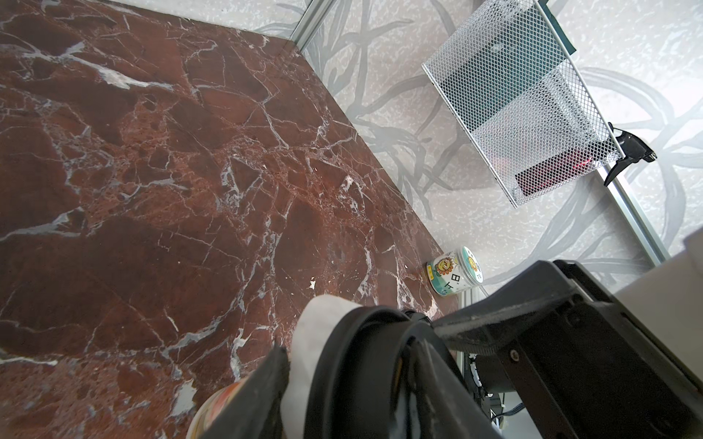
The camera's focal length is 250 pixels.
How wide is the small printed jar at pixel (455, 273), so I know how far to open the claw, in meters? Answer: 0.106 meters.
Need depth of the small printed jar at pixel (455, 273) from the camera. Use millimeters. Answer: 505 millimeters.
